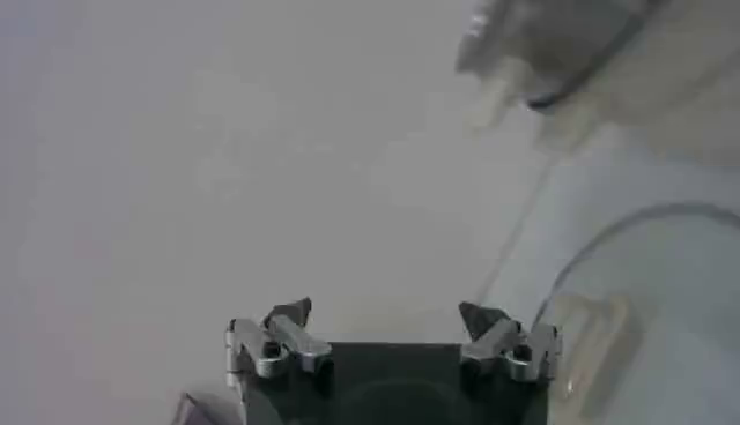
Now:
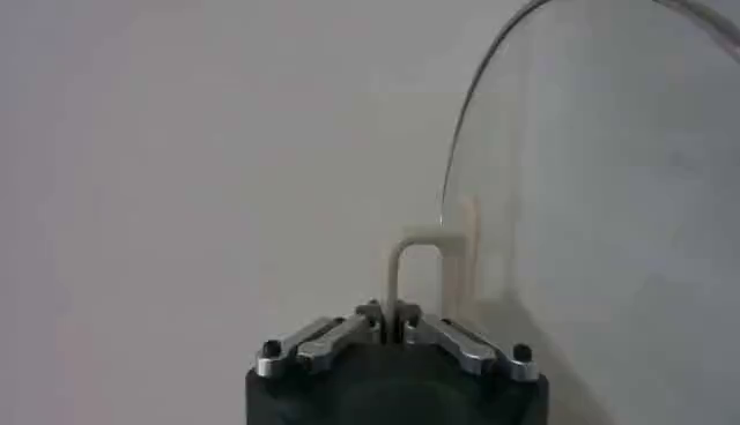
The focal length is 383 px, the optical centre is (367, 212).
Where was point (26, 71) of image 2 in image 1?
[148, 37]
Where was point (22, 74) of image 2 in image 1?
[144, 38]
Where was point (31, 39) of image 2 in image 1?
[164, 18]
